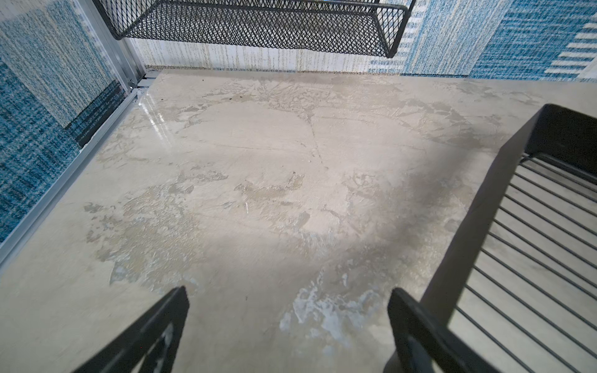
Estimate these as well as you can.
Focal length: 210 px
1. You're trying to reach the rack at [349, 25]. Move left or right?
Right
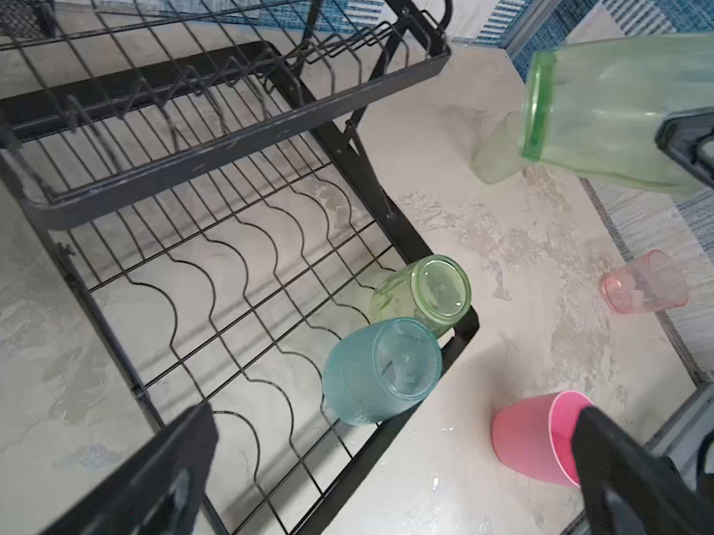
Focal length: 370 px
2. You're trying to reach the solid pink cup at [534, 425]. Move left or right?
Right
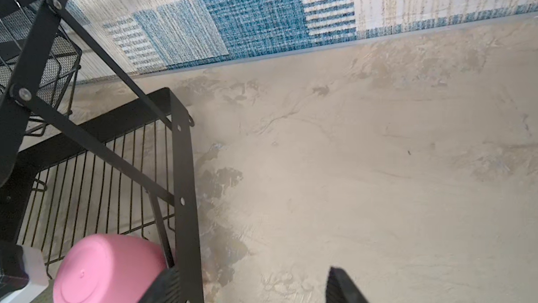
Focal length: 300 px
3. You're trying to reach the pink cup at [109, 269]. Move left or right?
Left
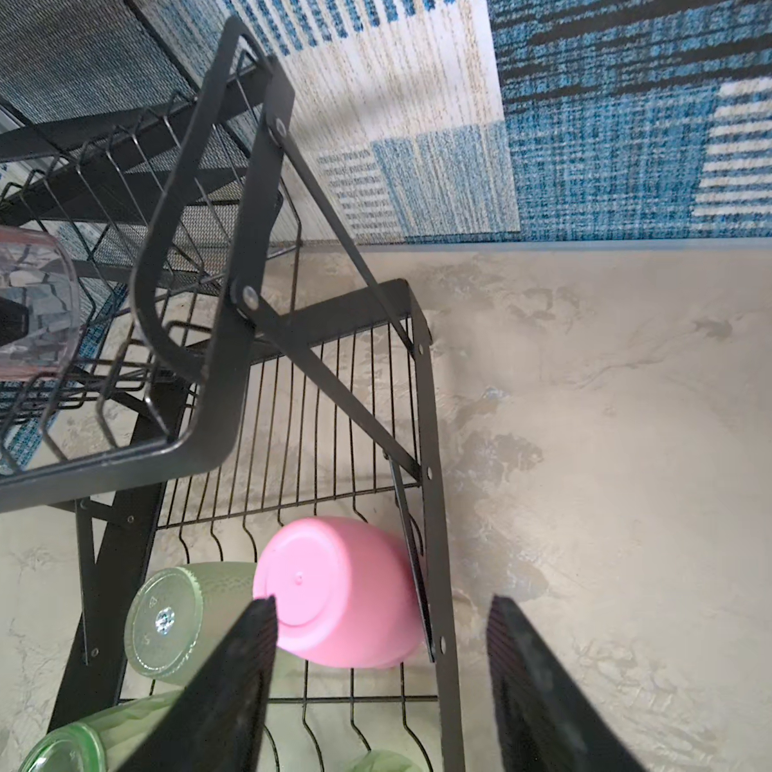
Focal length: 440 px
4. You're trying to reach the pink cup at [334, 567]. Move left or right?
Left
